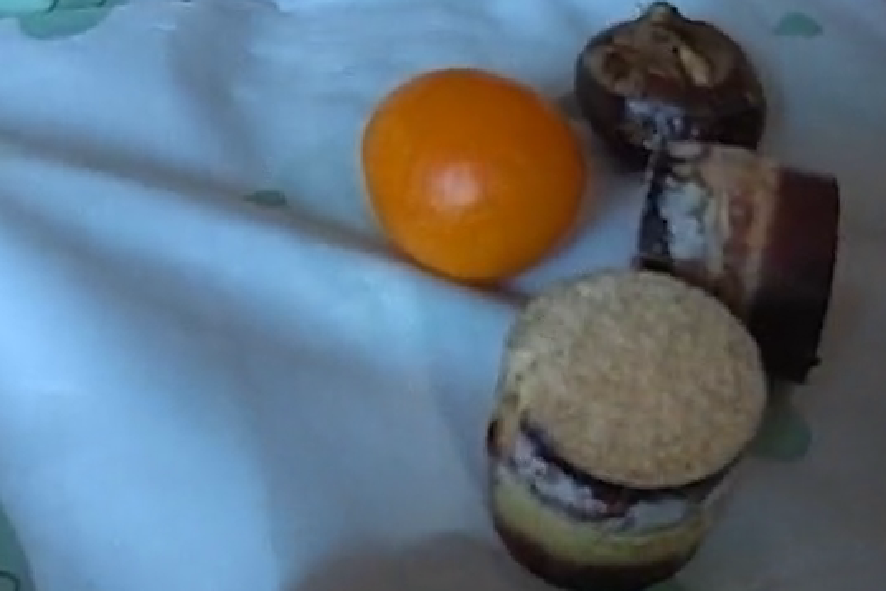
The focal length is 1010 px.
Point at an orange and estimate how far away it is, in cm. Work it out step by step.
Location: (474, 170)
Edges: (424, 74), (522, 269)
Span in pixels = sqrt((522 - 424)^2 + (269 - 74)^2) = 218 px
Physical span: about 3.6 cm
Depth = focal length * physical span / span in pixels = 1010 * 3.6 / 218 = 16.7 cm
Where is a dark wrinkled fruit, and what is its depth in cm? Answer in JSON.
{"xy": [657, 81], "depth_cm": 18.0}
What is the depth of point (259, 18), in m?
0.234
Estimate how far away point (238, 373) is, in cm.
15.7
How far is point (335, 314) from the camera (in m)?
0.164
